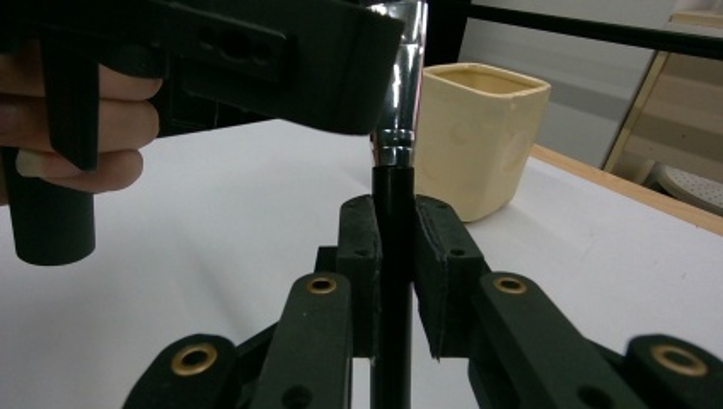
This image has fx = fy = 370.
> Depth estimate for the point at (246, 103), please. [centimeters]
Approximately 7.2 cm
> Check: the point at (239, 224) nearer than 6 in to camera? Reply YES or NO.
NO
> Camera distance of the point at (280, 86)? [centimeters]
Approximately 6.8 cm
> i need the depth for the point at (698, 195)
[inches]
Approximately 58.1 in
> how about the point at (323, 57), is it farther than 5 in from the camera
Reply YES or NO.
NO
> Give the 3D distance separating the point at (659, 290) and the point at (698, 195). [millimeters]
Approximately 1676 mm
